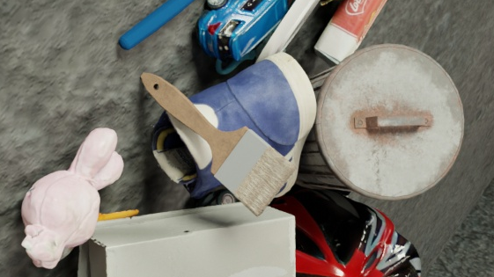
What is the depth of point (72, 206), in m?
0.562
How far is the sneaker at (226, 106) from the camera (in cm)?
71.4
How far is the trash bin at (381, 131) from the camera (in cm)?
75.4
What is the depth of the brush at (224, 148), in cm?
59.0
